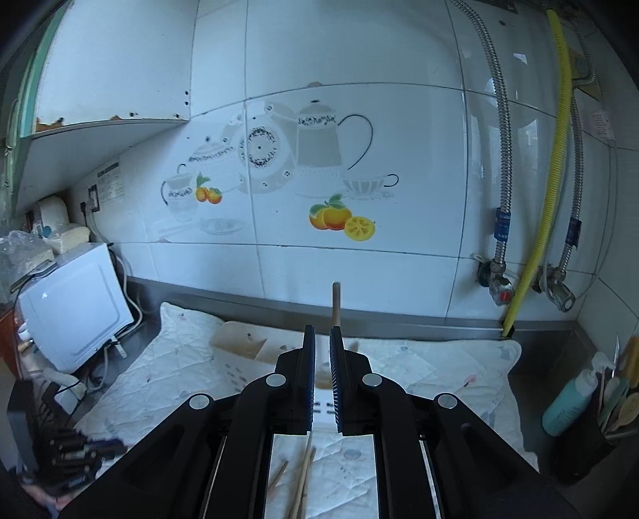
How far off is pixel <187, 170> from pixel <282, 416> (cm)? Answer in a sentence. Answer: They're about 46.8 cm apart.
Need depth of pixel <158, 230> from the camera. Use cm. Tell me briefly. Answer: About 47.6 cm.
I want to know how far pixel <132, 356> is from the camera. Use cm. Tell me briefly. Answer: Looks like 44.9 cm.
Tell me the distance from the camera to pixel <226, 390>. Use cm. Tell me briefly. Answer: Roughly 38.4 cm from the viewpoint.
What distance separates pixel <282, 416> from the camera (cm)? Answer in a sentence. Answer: That's 6.6 cm.
